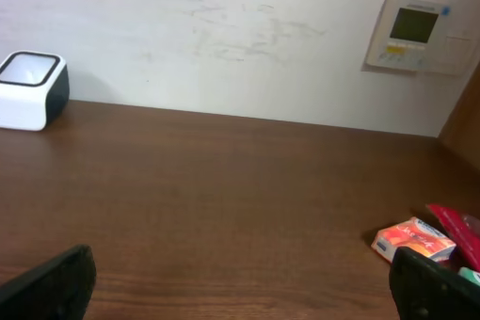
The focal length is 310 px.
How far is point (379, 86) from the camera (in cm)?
64.0
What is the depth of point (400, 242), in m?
0.340
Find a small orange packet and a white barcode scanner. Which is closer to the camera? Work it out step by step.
Small orange packet: at (411, 234), depth ≈ 35.1 cm
White barcode scanner: at (24, 90), depth ≈ 44.4 cm
Compare the depths: 35.1 < 44.4
Answer: small orange packet
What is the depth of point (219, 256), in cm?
31.6
